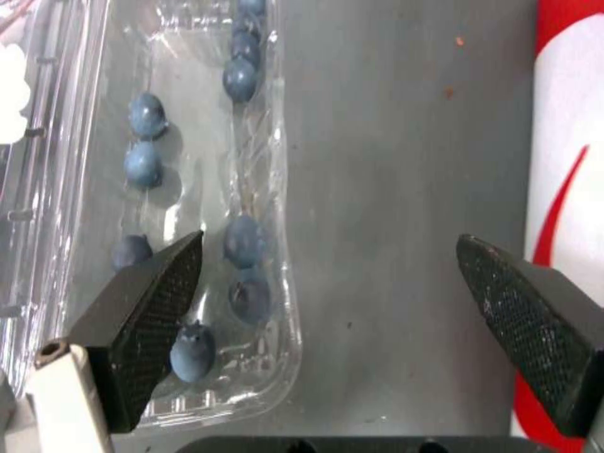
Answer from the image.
Range to the bag at column 566, row 125? Use a full sentence.
The range from the camera to the bag at column 566, row 125 is 0.151 metres.

Tell me the distance from the viewpoint to the surface at column 521, row 417. Use a full sentence.
The camera sees the surface at column 521, row 417 at a depth of 0.137 metres.

What is the depth value of the surface at column 290, row 326? Use a full sentence.
The surface at column 290, row 326 appears at a camera distance of 0.158 metres.

Does the surface at column 222, row 109 appear closer to the camera than the surface at column 55, row 377 in this picture? (Y/N)
N

Which is closer to the camera if you compare the surface at column 472, row 72 and the surface at column 309, row 211? Use a full sentence.
In the comparison between the surface at column 472, row 72 and the surface at column 309, row 211, the closer to the camera is the surface at column 309, row 211.

Camera distance of the surface at column 384, row 216? Use a full sentence.
The distance from the camera to the surface at column 384, row 216 is 0.179 metres.

